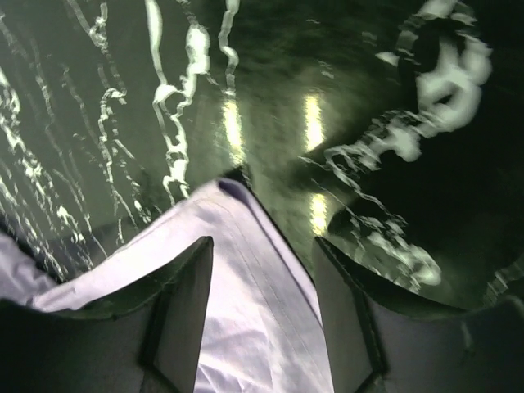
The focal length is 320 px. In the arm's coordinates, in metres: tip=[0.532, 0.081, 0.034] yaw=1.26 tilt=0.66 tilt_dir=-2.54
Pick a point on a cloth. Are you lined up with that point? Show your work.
Cloth: pixel (279, 339)
Where the gripper would land if lowered vertically: (284, 220)
Error right in the image ≈ 0.004 m
Error up in the image ≈ -0.078 m
Image right, in the arm's axes = (cos(yaw), sin(yaw)) = (cos(1.26), sin(1.26)) = (0.306, 0.952)
Image up, in the arm's axes = (-sin(yaw), cos(yaw)) = (-0.952, 0.306)
Move = error right * image right + error up * image up = 0.004 * (0.306, 0.952) + (-0.078) * (-0.952, 0.306) = (0.075, -0.020) m
Target = tip + move = (0.532, 0.081) + (0.075, -0.020) = (0.607, 0.061) m
Distance to move = sqrt(0.075^2 + (-0.020)^2) = 0.078 m
Lined up (within 0.02 m)? 0.078 >= 0.02, so no
